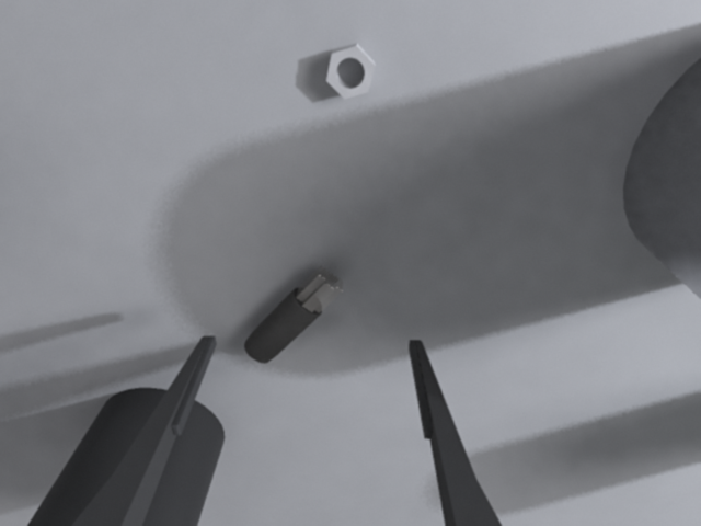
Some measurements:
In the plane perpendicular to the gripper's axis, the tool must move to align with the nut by 1.0 cm right and 8.2 cm up.
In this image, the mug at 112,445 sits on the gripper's left.
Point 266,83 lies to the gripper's left.
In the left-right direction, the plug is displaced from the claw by 0.9 cm left.
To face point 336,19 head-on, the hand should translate 0.9 cm right and 9.8 cm up.
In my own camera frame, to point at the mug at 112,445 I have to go down.
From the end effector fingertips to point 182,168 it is 7.6 cm.
